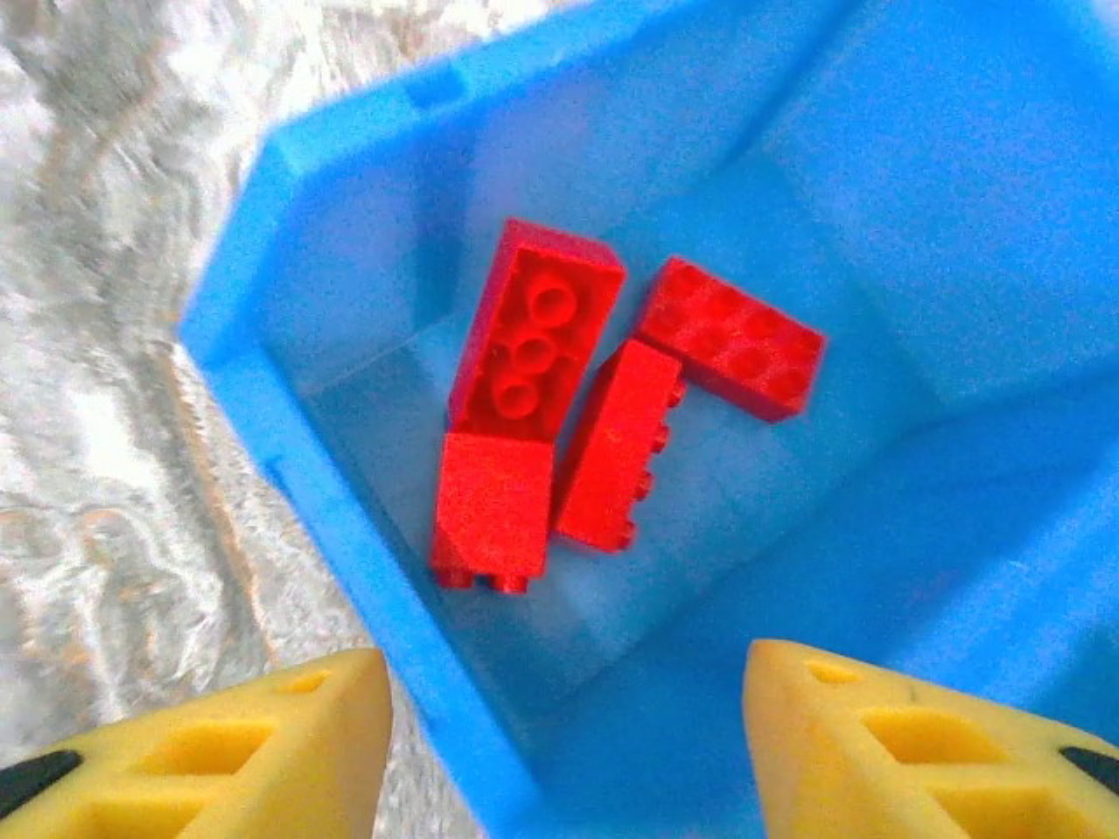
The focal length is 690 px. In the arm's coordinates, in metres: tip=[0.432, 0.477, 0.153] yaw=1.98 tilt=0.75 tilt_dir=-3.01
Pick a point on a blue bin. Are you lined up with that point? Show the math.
Blue bin: pixel (896, 170)
Where the gripper would land, going straight down: (468, 643)
Offset right in the image ≈ 0.136 m
Offset up in the image ≈ 0.151 m
Image right, in the arm's axes = (cos(yaw), sin(yaw)) = (cos(1.98), sin(1.98)) = (-0.398, 0.917)
Image up, in the arm's axes = (-sin(yaw), cos(yaw)) = (-0.917, -0.398)
Move = offset right × image right + offset up × image up = 0.136 × (-0.398, 0.917) + 0.151 × (-0.917, -0.398) = (-0.193, 0.065) m
Target = tip + move = (0.432, 0.477) + (-0.193, 0.065) = (0.239, 0.542) m
Distance to move = √((-0.193)² + 0.065²) = 0.204 m
Lined up (within 0.02 m)? 0.204 ≥ 0.02, so no
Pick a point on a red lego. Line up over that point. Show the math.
Red lego: pixel (743, 350)
Where the gripper would land, going straight down: (468, 643)
Offset right in the image ≈ 0.090 m
Offset up in the image ≈ 0.094 m
Image right, in the arm's axes = (cos(yaw), sin(yaw)) = (cos(1.98), sin(1.98)) = (-0.398, 0.917)
Image up, in the arm's axes = (-sin(yaw), cos(yaw)) = (-0.917, -0.398)
Move = offset right × image right + offset up × image up = 0.090 × (-0.398, 0.917) + 0.094 × (-0.917, -0.398) = (-0.122, 0.045) m
Target = tip + move = (0.432, 0.477) + (-0.122, 0.045) = (0.310, 0.522) m
Distance to move = √((-0.122)² + 0.045²) = 0.130 m
Lined up to begin with (within 0.02 m)? 0.130 ≥ 0.02, so no
